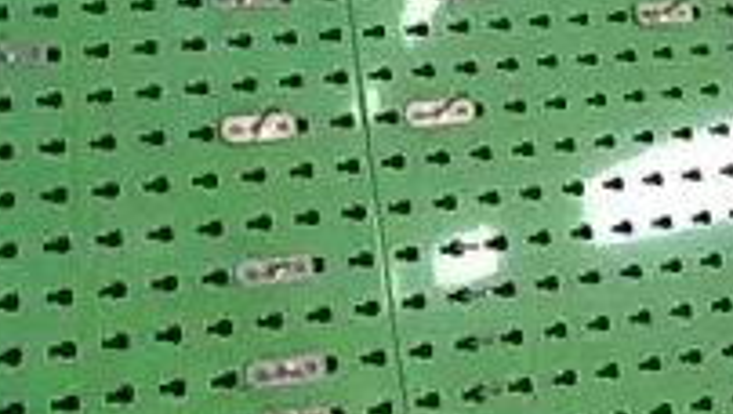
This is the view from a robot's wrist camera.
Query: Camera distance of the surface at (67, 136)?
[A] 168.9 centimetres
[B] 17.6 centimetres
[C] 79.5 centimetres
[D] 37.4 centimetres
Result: C
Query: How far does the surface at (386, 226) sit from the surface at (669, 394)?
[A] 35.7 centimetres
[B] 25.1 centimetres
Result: A
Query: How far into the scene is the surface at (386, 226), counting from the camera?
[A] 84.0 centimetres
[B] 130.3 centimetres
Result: A
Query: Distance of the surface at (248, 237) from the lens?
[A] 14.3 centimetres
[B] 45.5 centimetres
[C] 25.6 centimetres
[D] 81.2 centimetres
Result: D
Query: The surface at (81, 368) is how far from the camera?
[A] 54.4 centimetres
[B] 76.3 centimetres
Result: B
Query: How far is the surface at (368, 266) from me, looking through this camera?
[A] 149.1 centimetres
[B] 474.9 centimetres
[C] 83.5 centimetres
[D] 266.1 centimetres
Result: C
